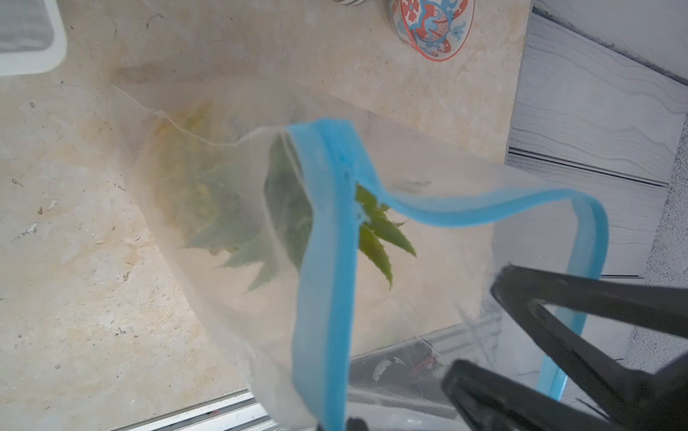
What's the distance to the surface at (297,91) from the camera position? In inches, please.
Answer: 14.4 inches
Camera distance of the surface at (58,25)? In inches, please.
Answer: 7.9 inches
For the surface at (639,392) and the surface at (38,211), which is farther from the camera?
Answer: the surface at (38,211)
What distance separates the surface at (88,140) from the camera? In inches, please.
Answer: 11.2 inches
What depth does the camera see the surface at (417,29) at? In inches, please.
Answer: 16.1 inches
